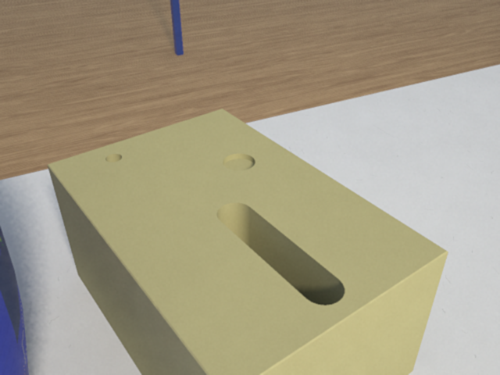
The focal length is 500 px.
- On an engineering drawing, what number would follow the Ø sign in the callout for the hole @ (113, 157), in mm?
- 8 millimetres.
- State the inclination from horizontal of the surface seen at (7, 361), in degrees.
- 86°.
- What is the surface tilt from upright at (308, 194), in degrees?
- 90°.
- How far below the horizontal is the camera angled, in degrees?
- 35°.
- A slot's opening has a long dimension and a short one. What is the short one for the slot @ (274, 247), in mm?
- 16 millimetres.
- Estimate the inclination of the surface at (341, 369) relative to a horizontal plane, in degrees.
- 90°.
